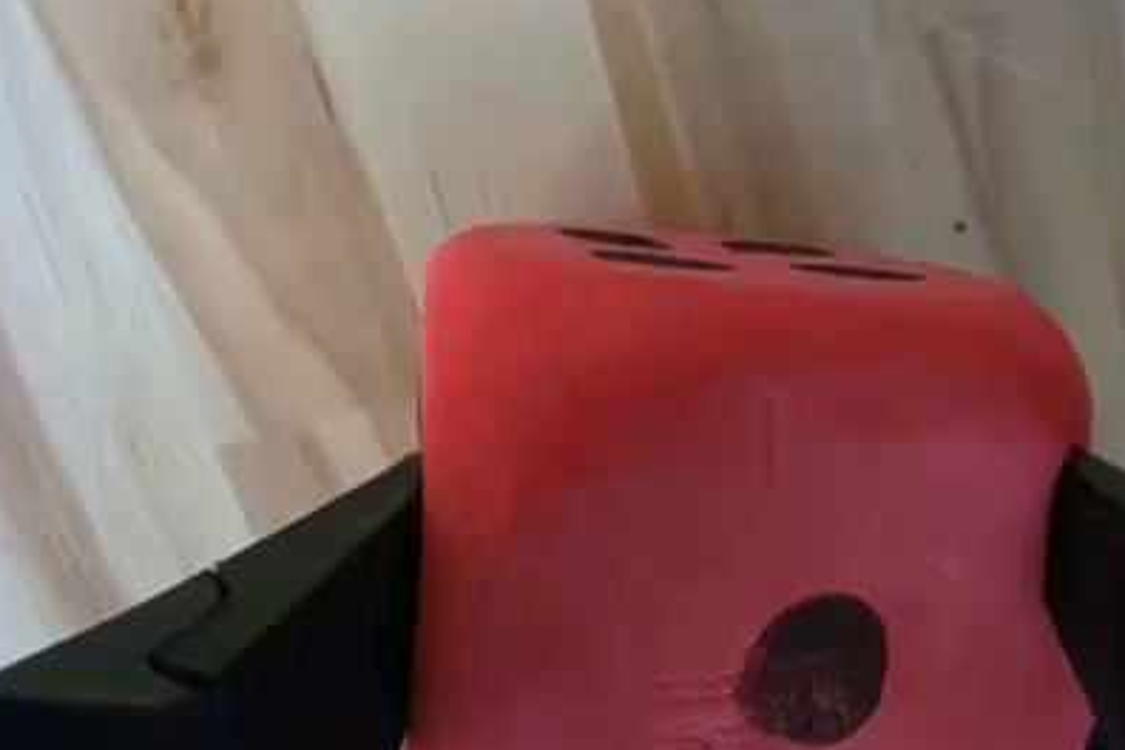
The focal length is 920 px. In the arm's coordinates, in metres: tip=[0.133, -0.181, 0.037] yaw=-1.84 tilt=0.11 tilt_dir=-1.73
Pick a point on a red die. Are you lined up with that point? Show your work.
Red die: at (745, 529)
Where the gripper would land: (746, 487)
Offset right in the image ≈ -0.005 m
Offset up in the image ≈ 0.008 m (measured in the arm's xy plane; from this camera angle, the point appears below the landing spot)
Image right, in the arm's axes = (cos(yaw), sin(yaw)) = (cos(-1.84), sin(-1.84)) = (-0.266, -0.964)
Image up, in the arm's axes = (-sin(yaw), cos(yaw)) = (0.964, -0.266)
Move = offset right × image right + offset up × image up = -0.005 × (-0.266, -0.964) + 0.008 × (0.964, -0.266) = (0.009, 0.003) m
Target = tip + move = (0.133, -0.181) + (0.009, 0.003) = (0.142, -0.178) m
Length of the move = √(0.009² + 0.003²) = 0.009 m
Lined up (within 0.02 m)? 0.009 < 0.02, so yes
